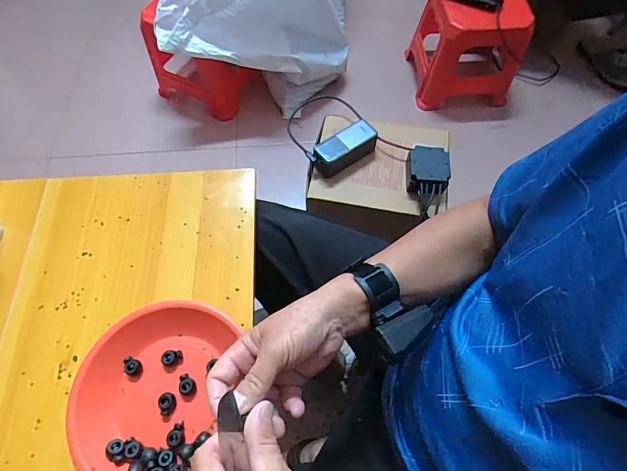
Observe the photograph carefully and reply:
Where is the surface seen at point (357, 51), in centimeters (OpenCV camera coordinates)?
(14.8, -62.0, 123.4)

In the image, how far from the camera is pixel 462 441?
1.017ft

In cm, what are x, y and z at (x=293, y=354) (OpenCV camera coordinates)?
(-1.7, 10.2, 31.3)

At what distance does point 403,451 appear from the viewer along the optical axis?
0.390 m

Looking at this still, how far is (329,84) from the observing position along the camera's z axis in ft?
3.883

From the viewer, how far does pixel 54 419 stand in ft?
1.314

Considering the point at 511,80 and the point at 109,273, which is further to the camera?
the point at 511,80

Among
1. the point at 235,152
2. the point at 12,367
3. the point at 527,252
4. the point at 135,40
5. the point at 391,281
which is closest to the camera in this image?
the point at 527,252

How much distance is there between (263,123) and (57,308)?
85.4cm

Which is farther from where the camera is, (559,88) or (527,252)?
(559,88)

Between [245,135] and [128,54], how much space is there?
0.573 meters

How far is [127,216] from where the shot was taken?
0.501 meters

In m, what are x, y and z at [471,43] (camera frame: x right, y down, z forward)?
(0.450, -0.548, 1.045)

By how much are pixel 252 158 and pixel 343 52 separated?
0.427 m

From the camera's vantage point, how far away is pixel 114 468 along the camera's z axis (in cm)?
36.6

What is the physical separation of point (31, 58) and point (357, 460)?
60.86 inches

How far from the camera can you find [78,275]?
0.465m

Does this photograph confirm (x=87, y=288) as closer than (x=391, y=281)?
No

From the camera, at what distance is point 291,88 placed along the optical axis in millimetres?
1090

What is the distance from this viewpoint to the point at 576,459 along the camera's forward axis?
211 mm

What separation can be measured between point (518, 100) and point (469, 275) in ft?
3.271

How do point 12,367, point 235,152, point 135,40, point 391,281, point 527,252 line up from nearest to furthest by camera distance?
point 527,252 → point 391,281 → point 12,367 → point 235,152 → point 135,40

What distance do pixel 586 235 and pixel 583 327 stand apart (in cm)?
6.3
